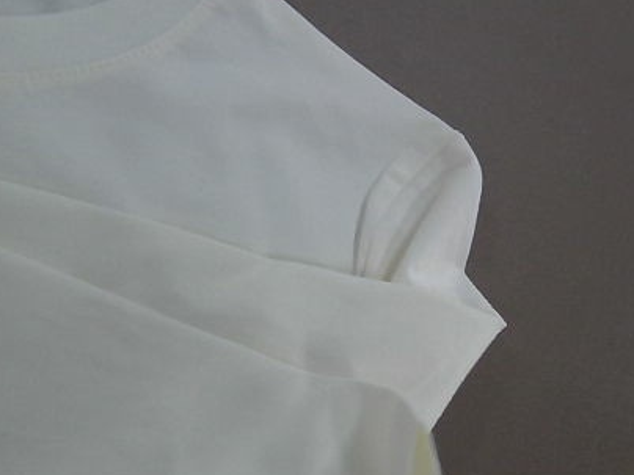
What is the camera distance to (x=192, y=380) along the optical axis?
229 millimetres

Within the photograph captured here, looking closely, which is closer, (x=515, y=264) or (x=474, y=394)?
(x=474, y=394)

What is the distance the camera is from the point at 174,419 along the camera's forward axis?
0.22 meters

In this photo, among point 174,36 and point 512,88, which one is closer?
point 174,36

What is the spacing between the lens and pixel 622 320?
31.1 cm

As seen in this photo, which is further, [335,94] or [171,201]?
[335,94]

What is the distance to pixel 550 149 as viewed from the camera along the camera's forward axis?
0.33m

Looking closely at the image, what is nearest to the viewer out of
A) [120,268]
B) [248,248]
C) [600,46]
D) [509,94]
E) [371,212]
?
[120,268]

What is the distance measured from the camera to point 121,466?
21.2 cm

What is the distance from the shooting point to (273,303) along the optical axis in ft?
0.81

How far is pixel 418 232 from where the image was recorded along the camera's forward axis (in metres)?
0.28

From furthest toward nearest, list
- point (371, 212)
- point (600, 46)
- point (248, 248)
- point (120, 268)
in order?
point (600, 46) → point (371, 212) → point (248, 248) → point (120, 268)

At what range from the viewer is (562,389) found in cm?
28.7

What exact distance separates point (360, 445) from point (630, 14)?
0.28 metres

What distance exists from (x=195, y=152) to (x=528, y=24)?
0.18m

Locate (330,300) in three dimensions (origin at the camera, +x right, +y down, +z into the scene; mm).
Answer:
(5, 22, 256)

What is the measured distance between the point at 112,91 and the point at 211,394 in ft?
0.35

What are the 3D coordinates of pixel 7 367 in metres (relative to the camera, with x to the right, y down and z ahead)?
(-0.087, 0.037, 0.211)

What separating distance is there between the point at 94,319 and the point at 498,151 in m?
0.18

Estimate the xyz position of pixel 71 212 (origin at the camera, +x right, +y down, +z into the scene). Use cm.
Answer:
(-7.7, -0.8, 23.5)

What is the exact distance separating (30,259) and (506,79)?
0.711 ft

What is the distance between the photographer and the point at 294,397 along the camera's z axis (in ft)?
0.78

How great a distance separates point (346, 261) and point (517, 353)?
0.08 m
